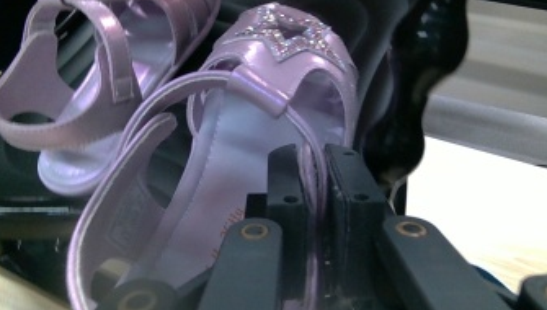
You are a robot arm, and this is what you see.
The range from the camera to the spot at pixel (2, 88) is 0.175 m.
The estimated depth of the spot at pixel (237, 80) from the camera is 0.106 m.
The camera sees the spot at pixel (350, 261) at a depth of 0.079 m.
The 3D distance between the spot at pixel (523, 43) and the spot at pixel (350, 261) comes to 1.456 m.
Of the spot at pixel (217, 7) and the spot at pixel (433, 198), the more remote from the camera is the spot at pixel (433, 198).
